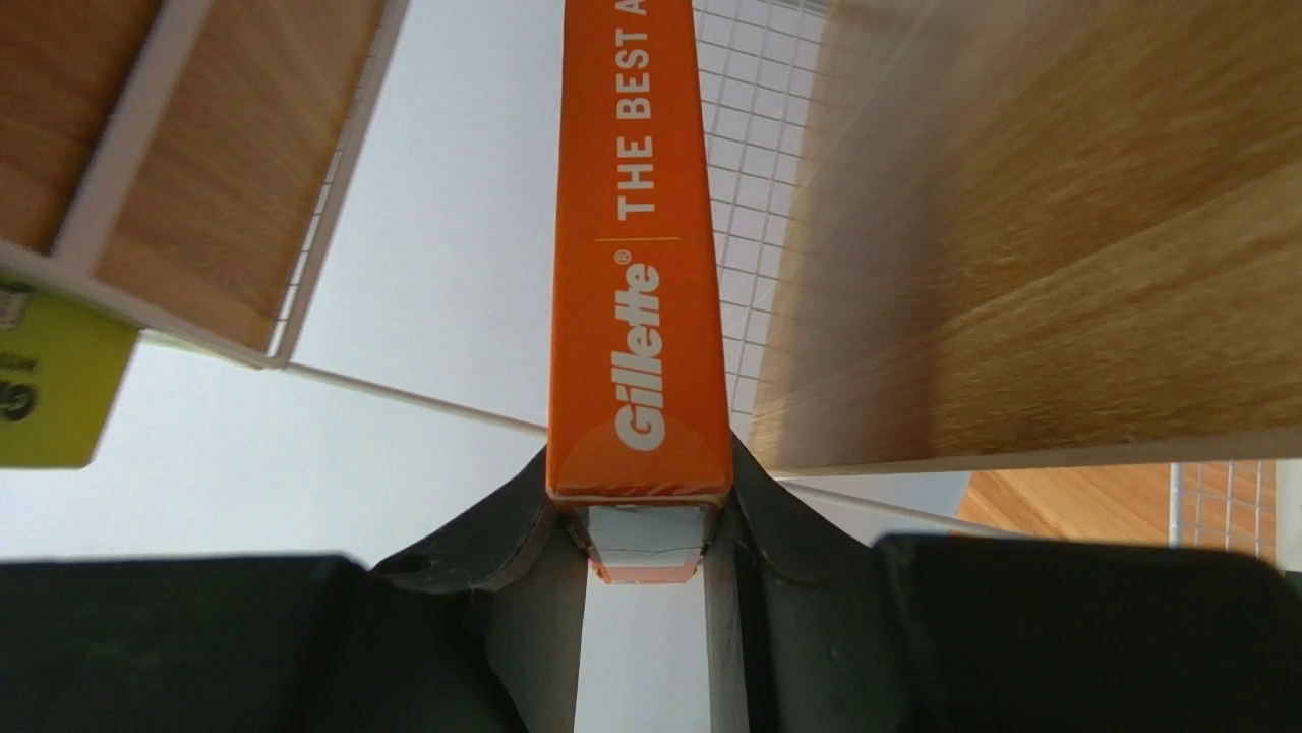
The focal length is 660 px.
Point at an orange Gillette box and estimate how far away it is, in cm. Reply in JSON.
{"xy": [639, 436], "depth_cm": 9.5}
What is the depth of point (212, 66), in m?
0.156
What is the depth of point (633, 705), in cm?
64.8
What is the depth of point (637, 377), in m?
0.098
